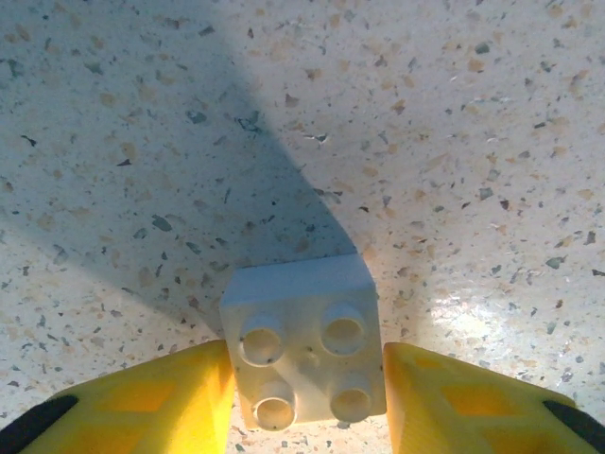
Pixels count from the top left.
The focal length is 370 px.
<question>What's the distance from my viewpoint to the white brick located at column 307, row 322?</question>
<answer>74mm</answer>
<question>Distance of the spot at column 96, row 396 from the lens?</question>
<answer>63mm</answer>
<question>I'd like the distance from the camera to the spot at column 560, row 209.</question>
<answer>87mm</answer>
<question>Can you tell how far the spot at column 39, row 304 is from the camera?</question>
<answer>93mm</answer>
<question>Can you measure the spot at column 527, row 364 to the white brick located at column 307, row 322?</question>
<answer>67mm</answer>
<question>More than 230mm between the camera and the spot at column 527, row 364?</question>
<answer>no</answer>
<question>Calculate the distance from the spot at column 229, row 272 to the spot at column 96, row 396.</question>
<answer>38mm</answer>
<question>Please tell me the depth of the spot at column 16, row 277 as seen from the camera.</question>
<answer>91mm</answer>
